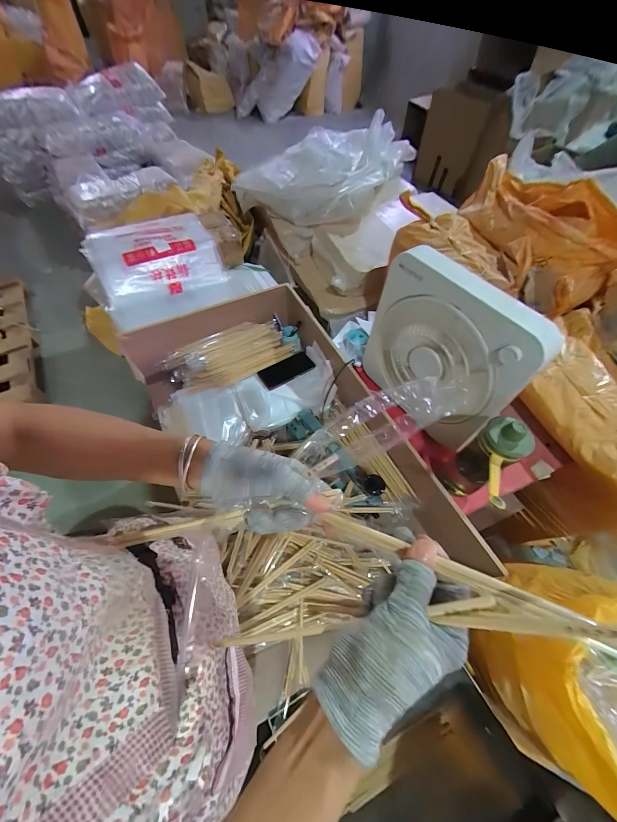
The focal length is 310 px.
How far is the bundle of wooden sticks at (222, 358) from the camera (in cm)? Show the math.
Edges: (171, 381), (295, 332)
Actual size parallel to the image plane ≈ 41.2 cm
Apparent size = √((295 - 171)² + (381 - 332)²) = 133 px
Depth = focal length · actual size / apparent size = 310 · 41.2 / 133 = 96.0 cm
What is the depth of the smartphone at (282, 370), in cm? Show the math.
Edges: (261, 383), (310, 358)
Actual size parallel to the image plane ≈ 16.4 cm
Apparent size = √((310 - 261)² + (383 - 358)²) = 55 px
Depth = focal length · actual size / apparent size = 310 · 16.4 / 55 = 92.4 cm
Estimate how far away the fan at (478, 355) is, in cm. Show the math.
Edges: (394, 256), (528, 384)
Actual size parallel to the image plane ≈ 37.9 cm
Apparent size = √((528 - 394)² + (384 - 256)²) = 185 px
Depth = focal length · actual size / apparent size = 310 · 37.9 / 185 = 63.5 cm
